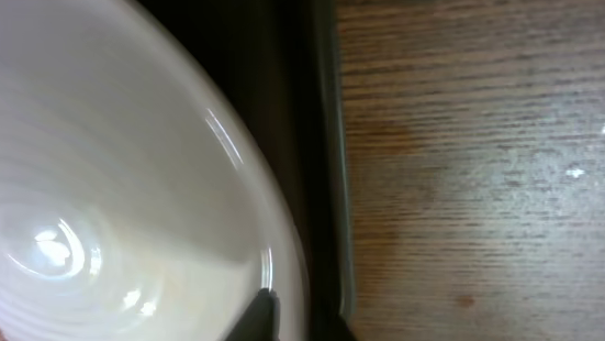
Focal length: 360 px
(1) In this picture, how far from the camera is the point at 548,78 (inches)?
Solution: Around 3.3 inches
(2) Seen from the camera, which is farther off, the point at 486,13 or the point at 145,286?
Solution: The point at 145,286
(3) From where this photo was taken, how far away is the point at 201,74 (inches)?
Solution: Around 3.6 inches
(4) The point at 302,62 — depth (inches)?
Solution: Around 3.4 inches
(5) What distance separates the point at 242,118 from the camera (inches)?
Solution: Around 3.8 inches
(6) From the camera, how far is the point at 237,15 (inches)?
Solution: Around 3.3 inches
